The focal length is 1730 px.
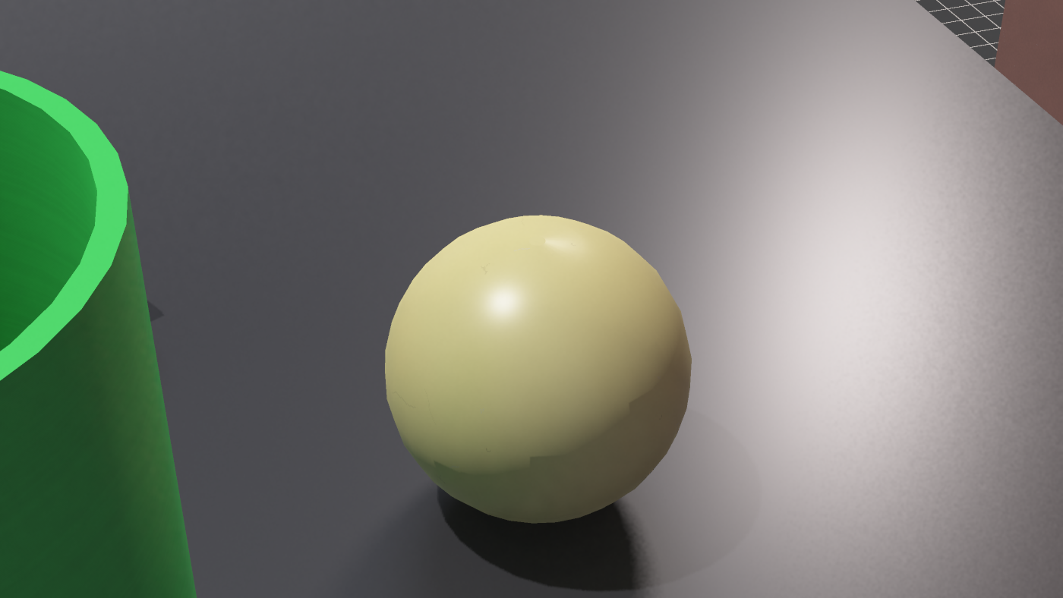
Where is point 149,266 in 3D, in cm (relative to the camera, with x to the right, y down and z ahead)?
(-7.2, -0.6, 32.7)

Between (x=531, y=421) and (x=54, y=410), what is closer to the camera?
(x=54, y=410)

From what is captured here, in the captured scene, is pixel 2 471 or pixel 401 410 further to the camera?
pixel 401 410

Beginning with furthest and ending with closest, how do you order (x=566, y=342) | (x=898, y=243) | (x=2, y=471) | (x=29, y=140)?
(x=898, y=243), (x=566, y=342), (x=29, y=140), (x=2, y=471)

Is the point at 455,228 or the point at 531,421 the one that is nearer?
the point at 531,421

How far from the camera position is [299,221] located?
1.114 feet

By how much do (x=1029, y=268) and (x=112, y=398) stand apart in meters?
0.209

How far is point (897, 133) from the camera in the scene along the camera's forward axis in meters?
0.366

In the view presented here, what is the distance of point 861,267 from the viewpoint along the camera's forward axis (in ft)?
1.068

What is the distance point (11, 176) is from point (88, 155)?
2.4cm

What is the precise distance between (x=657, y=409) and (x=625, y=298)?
0.017 meters

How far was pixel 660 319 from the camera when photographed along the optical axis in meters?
0.250

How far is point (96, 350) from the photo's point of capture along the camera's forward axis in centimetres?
16.0

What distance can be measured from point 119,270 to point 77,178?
2.5cm

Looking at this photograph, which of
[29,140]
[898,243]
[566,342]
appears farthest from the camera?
[898,243]

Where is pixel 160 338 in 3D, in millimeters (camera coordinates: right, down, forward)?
(-66, 7, 309)

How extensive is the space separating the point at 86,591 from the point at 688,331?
0.528 ft

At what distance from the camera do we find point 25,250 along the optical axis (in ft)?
0.665

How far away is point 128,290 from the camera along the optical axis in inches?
6.61

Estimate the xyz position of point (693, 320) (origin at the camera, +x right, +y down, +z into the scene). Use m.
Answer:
(0.029, 0.004, 0.312)

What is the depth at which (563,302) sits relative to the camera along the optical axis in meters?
0.242

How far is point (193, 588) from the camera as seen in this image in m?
0.202
